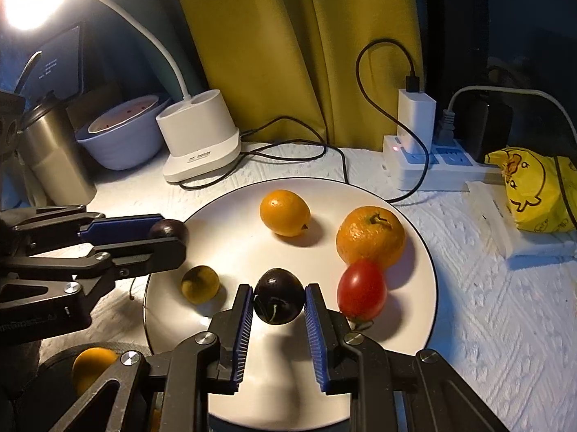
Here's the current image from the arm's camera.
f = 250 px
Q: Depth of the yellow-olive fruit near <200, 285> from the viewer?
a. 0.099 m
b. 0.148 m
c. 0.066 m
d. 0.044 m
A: b
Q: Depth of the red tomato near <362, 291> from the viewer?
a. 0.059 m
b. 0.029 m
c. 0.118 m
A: c
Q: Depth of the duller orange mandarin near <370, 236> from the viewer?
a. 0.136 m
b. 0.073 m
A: a
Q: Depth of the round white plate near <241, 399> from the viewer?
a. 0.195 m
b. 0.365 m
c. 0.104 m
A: c
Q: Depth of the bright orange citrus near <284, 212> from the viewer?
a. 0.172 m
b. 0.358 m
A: a
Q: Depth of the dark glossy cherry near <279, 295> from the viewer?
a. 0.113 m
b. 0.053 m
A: a
